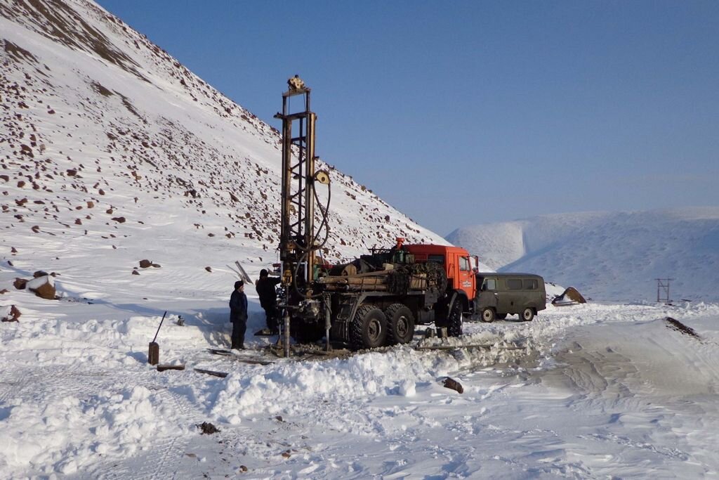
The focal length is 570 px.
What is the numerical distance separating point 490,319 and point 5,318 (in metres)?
15.3

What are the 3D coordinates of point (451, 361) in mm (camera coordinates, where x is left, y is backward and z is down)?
(-1795, -11203, 2379)

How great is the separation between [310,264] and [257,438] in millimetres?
5934

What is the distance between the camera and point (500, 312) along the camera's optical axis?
830 inches

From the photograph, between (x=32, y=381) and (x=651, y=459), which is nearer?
(x=651, y=459)

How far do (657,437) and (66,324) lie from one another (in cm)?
1024

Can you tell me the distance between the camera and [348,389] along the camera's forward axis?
871 cm

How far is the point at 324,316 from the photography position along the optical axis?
12242 mm

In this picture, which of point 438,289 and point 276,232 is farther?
point 276,232

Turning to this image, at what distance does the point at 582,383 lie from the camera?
10031 millimetres

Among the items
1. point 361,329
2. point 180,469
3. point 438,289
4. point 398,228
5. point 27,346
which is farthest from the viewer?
point 398,228

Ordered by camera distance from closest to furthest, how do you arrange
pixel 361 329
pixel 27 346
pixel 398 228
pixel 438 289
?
pixel 27 346, pixel 361 329, pixel 438 289, pixel 398 228

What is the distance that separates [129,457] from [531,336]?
11.7 meters

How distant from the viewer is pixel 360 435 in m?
6.87

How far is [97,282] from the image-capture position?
59.8 ft

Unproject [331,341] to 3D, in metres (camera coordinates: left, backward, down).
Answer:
(0.65, -13.45, 2.39)

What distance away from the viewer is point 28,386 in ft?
26.5

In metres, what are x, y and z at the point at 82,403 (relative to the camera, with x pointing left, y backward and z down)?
(3.37, -6.95, 1.98)

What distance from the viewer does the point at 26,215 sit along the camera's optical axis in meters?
22.6

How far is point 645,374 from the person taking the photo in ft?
35.2

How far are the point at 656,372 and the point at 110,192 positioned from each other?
24.7 metres

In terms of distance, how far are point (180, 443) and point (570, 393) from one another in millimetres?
6261

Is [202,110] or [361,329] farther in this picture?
[202,110]
